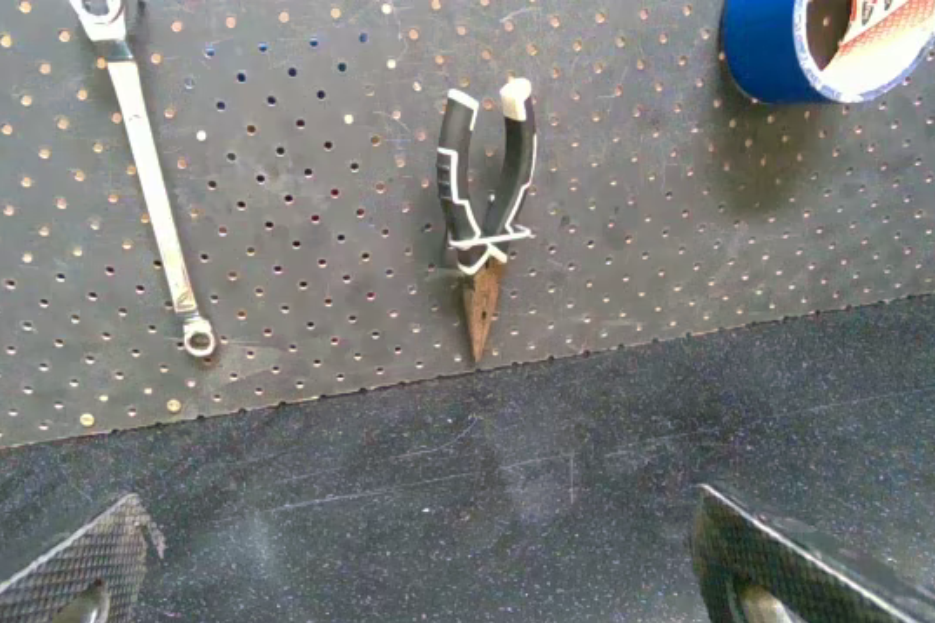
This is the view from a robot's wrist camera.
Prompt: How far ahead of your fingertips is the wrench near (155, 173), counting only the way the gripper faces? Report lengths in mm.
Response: About 212 millimeters

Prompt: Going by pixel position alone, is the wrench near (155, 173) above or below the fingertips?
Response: Above

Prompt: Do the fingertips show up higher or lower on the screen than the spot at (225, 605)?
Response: Higher

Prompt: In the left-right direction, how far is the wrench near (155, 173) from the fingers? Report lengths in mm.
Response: Left: 141 millimeters

